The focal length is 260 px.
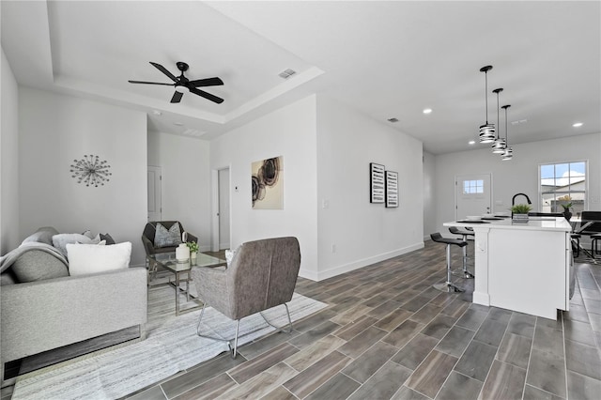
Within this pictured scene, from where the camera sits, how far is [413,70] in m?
3.33

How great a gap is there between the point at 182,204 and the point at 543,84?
7.00m

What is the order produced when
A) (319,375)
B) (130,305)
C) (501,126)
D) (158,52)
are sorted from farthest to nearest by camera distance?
(501,126) → (158,52) → (130,305) → (319,375)

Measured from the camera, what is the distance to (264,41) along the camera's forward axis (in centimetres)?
288

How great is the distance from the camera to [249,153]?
5.28 metres

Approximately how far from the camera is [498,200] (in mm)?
7547

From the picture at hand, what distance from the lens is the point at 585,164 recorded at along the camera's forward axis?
21.0 feet

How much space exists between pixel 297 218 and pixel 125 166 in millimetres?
3151

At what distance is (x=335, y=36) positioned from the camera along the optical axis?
2.63 m

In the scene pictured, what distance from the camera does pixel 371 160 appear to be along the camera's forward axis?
506 cm

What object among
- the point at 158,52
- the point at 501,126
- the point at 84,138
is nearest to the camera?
the point at 158,52

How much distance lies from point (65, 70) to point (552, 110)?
795cm

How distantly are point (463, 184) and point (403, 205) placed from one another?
11.9 feet

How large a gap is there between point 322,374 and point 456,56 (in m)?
3.55

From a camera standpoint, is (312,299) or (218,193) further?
(218,193)

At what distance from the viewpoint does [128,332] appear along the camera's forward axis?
7.85 ft

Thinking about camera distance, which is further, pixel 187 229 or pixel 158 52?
pixel 187 229

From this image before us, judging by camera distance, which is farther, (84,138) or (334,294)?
(84,138)

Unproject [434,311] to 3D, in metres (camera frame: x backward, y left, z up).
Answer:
(-2.79, -1.45, -1.21)

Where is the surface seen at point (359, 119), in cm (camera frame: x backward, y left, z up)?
(-480, -109, 150)

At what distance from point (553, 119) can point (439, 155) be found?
11.8 ft

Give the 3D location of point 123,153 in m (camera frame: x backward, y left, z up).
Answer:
(-4.50, 3.09, 0.81)

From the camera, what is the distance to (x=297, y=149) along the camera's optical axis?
4.21 meters
